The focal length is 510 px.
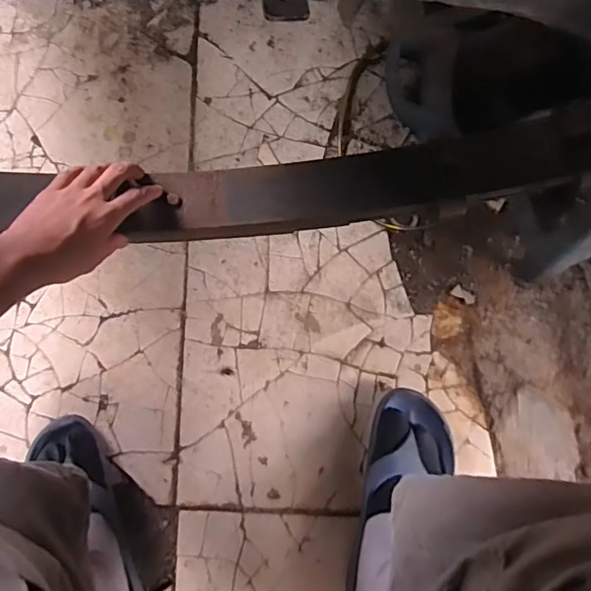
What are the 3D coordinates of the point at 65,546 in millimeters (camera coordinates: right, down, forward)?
(-204, 214, 468)

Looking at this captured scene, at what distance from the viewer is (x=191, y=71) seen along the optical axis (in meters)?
0.803

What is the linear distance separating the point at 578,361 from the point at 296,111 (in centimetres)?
54.1

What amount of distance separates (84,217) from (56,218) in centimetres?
2.3

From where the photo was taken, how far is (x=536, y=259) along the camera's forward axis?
32.29 inches

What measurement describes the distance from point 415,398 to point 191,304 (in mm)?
319

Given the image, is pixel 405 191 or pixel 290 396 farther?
pixel 290 396

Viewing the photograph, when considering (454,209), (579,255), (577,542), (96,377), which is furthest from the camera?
(579,255)

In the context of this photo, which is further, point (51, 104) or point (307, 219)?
point (51, 104)

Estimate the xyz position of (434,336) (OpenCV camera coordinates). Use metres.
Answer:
(0.187, 0.047, 0.788)

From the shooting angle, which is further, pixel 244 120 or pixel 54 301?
pixel 244 120

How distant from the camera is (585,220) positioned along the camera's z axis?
2.519ft

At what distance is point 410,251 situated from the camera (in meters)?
0.812

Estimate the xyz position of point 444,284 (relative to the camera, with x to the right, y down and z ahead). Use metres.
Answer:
(0.211, -0.026, 0.808)

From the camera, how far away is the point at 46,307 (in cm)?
70.0

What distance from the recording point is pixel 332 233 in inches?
31.12

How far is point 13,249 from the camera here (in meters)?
0.354

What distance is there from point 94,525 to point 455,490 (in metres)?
0.366

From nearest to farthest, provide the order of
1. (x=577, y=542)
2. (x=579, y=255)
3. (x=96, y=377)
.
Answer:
1. (x=577, y=542)
2. (x=96, y=377)
3. (x=579, y=255)

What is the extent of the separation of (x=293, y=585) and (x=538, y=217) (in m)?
0.589

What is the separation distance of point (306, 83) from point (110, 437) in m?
0.619

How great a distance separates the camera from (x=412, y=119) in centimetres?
84.4

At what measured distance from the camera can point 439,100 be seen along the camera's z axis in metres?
0.798
